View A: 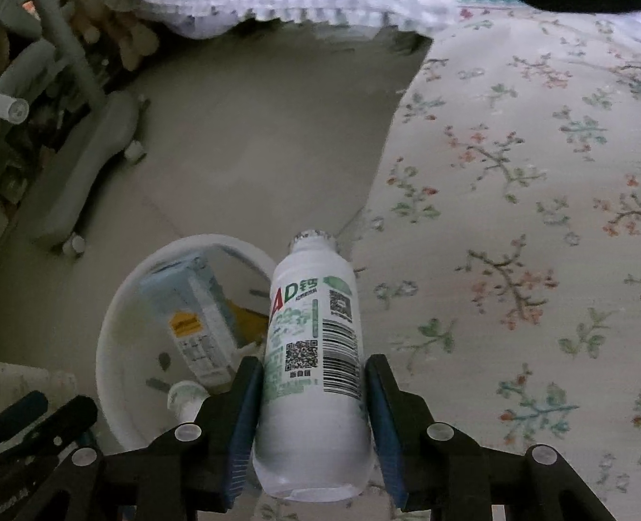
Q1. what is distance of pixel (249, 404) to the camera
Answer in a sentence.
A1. It's about 9 cm away.

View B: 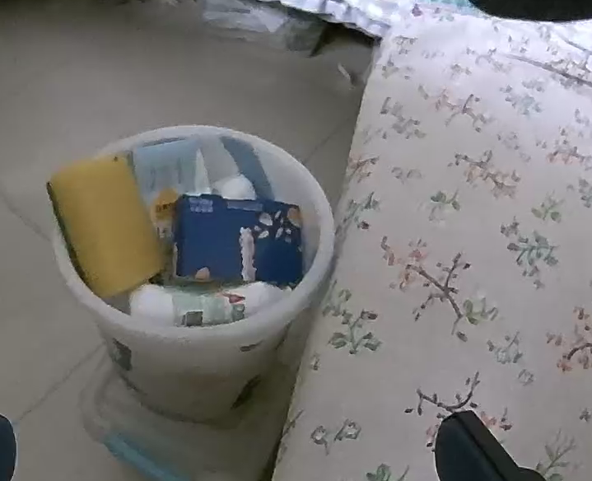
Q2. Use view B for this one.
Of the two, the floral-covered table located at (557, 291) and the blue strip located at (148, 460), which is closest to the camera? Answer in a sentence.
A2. It's the floral-covered table.

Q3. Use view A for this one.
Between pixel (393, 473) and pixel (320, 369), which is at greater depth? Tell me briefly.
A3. pixel (320, 369)

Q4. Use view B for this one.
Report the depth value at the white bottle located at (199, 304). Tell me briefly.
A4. 32 cm or so.

